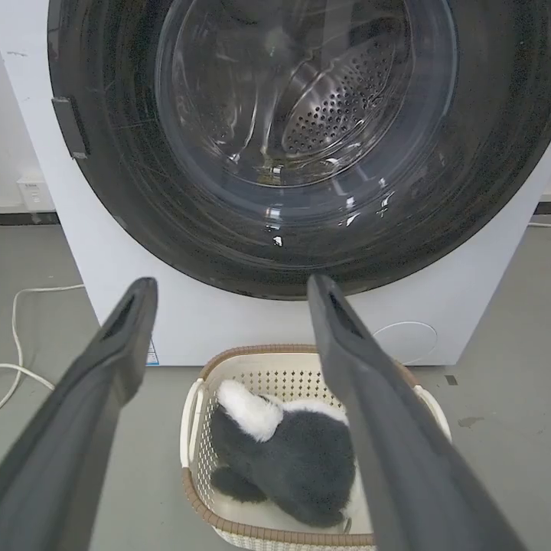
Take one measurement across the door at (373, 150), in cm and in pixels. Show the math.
Actual size ≈ 47.6 cm
Edges: (70, 150), (544, 150)
Size in the image = 544 - 70 = 474 px
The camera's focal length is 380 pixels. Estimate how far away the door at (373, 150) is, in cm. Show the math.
Distance from the camera = focal length × actual size / size in the image = 380 × 47.6 / 474 = 38.2 cm
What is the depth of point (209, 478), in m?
0.516
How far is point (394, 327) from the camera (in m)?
0.587
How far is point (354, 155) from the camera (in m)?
0.458
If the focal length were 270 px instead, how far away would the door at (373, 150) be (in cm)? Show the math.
Distance from the camera = focal length × actual size / size in the image = 270 × 47.6 / 474 = 27.1 cm
